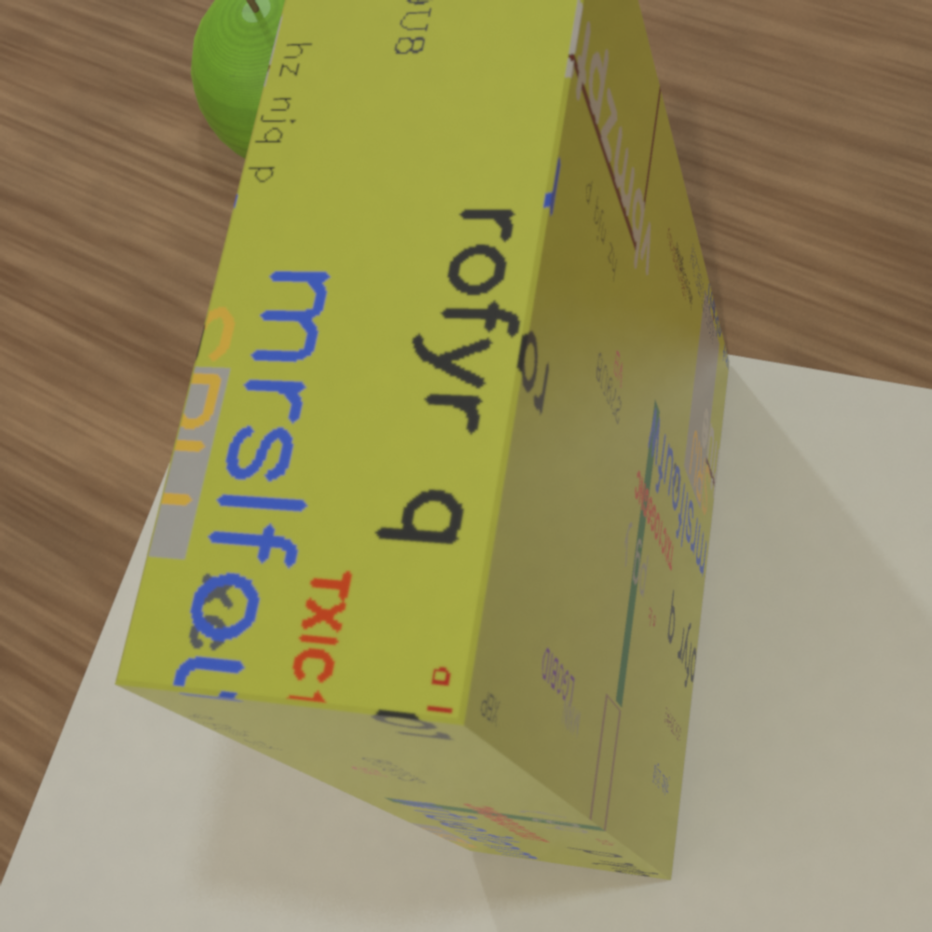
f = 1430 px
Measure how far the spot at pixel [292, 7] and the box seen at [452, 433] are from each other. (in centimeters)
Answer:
Approximately 9.4 cm.
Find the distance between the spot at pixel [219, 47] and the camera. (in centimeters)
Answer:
Approximately 46.6 cm.
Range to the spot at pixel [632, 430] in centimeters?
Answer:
Approximately 30.5 cm.
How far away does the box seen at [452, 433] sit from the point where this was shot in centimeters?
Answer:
Approximately 22.1 cm.
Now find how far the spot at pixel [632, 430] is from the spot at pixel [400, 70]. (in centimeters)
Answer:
Approximately 9.5 cm.
